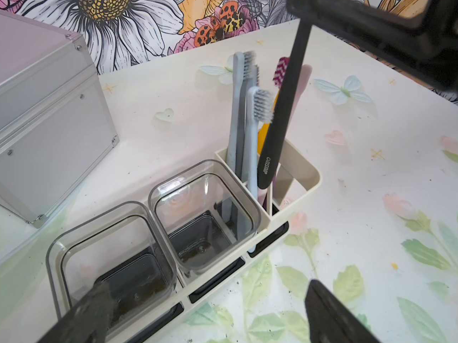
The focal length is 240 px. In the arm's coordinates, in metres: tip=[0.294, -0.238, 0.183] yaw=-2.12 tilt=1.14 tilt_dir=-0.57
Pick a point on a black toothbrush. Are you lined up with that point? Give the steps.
Black toothbrush: pixel (278, 110)
Going straight down, the gripper lands at: (204, 336)
Error right in the picture ~ 0.046 m
Error up in the picture ~ 0.102 m
Picture right, in the arm's axes = (cos(yaw), sin(yaw)) = (cos(-2.12), sin(-2.12)) = (-0.522, -0.853)
Picture up, in the arm's axes = (-sin(yaw), cos(yaw)) = (0.853, -0.522)
Move = error right * picture right + error up * picture up = 0.046 * (-0.522, -0.853) + 0.102 * (0.853, -0.522) = (0.063, -0.092) m
New position = tip + move = (0.294, -0.238) + (0.063, -0.092) = (0.357, -0.330) m
Length of the move = sqrt(0.063**2 + (-0.092)**2) = 0.112 m
Lined up (within 0.02 m)? 0.112 >= 0.02, so no
